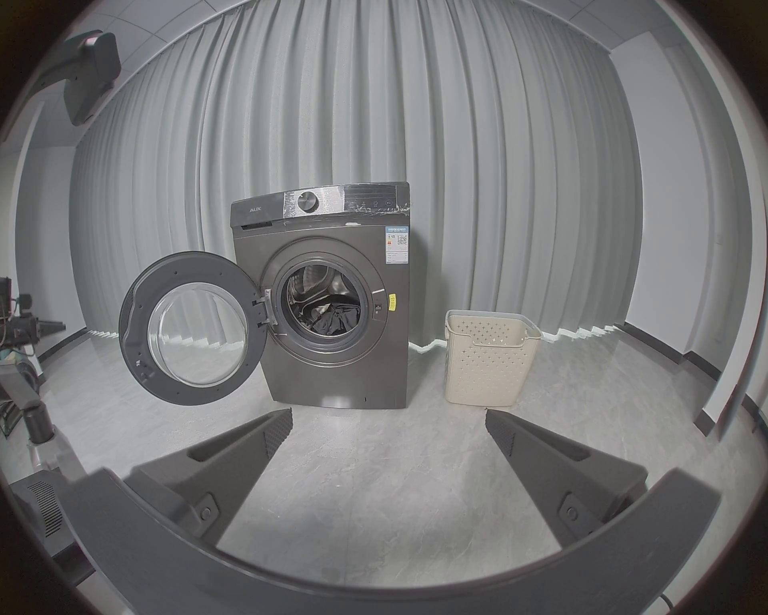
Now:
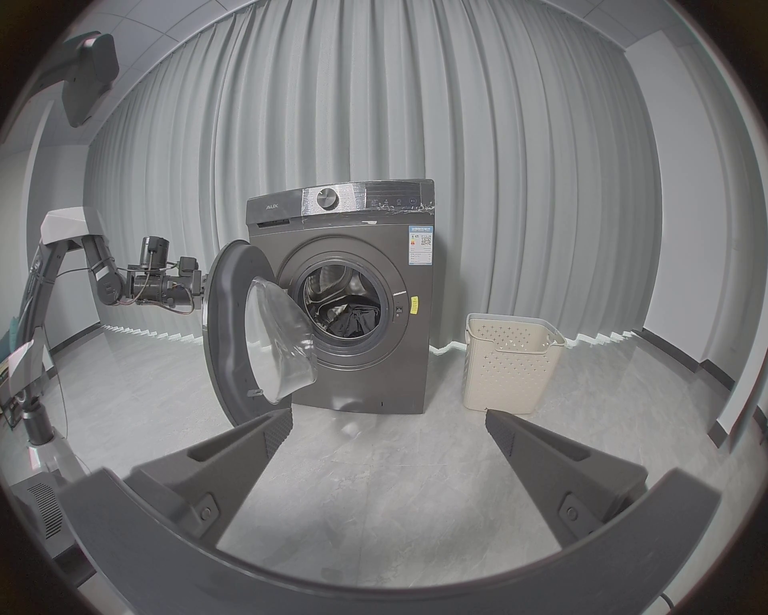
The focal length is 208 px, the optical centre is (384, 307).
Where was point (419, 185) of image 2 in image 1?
[395, 188]
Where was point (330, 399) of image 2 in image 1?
[314, 396]
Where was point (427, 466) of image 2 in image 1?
[410, 458]
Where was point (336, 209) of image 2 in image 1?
[316, 212]
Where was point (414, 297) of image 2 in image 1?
[392, 294]
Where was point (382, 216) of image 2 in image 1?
[360, 218]
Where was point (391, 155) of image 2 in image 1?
[372, 158]
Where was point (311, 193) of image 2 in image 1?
[293, 196]
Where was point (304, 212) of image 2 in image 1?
[285, 214]
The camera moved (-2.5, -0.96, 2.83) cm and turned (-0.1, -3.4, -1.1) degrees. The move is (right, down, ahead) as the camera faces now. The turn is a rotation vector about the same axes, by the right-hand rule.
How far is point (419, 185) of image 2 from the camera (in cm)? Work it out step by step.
Same point in image 1: (395, 188)
Lens distortion: too large to triangulate
Estimated depth ≈ 50.6 cm
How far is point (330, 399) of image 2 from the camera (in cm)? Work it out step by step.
Same point in image 1: (314, 396)
Lens distortion: small
Corrected for the turn = (314, 396) rotated by (0.1, 3.4, 1.1) degrees = (326, 393)
Disparity in y = 393 - 399 = -6 px, too small to triangulate
Estimated depth ≈ 78.4 cm
